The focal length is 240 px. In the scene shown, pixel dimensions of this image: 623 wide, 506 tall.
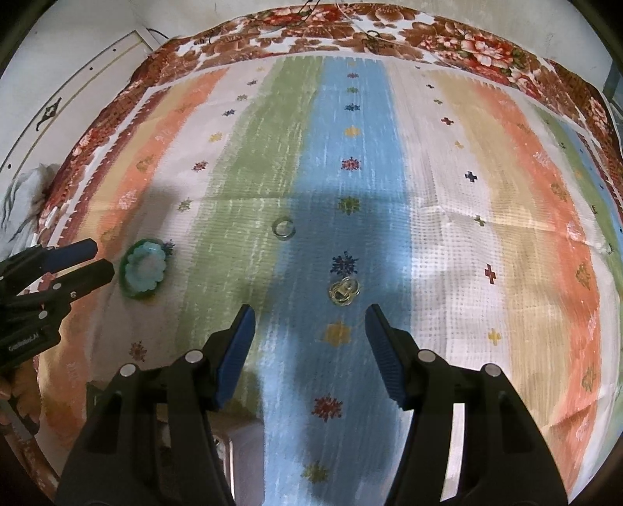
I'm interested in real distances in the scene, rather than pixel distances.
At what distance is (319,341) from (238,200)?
0.536 ft

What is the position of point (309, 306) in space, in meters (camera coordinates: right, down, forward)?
(-0.002, 0.044, 0.189)

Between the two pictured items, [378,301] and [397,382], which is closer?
[397,382]

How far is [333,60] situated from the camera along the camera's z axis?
0.377 meters

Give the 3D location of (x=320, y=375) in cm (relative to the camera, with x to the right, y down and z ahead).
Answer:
(0.7, 9.4, 16.5)

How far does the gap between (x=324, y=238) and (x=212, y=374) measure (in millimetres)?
160

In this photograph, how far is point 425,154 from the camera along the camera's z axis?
242 mm

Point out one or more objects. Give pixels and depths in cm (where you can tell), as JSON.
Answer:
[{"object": "silver ring", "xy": [284, 228]}, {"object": "striped cloth", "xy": [447, 164], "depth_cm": 23.4}, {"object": "floral blanket", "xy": [447, 30]}]

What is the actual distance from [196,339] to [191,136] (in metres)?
0.301

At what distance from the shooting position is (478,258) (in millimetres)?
185

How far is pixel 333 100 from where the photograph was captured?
30.5cm

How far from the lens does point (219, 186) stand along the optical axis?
0.256m

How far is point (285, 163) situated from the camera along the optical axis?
25.8cm

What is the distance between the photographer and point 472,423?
0.048 metres

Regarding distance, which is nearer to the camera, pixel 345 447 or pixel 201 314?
pixel 345 447

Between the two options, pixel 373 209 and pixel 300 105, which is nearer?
pixel 373 209

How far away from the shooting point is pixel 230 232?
0.227 m

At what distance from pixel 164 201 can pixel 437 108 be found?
41.5 centimetres
